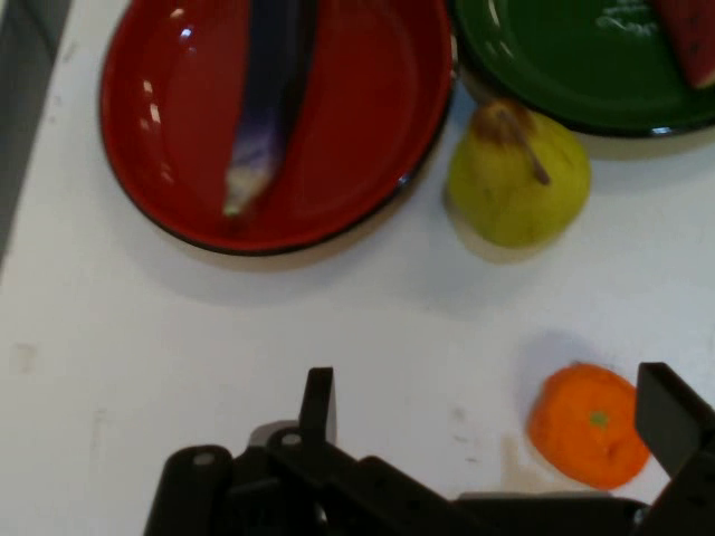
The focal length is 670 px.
How far away from the viewer does the surface at (80, 58) sit?

~20.6 in

What distance is the orange near (589, 424) from the camera at?

~13.3 in

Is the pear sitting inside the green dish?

No, the pear is on the white surface, outside the green dish.

The orange near (589, 424) to the surface at (346, 123), how far?

~9.5 in

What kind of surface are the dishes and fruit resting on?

They are on a white surface with a few faint smudges.

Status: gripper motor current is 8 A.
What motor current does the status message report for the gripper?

The status message reports a gripper motor current of 8 A.

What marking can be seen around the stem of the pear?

There is a brown patch around the pear's stem.

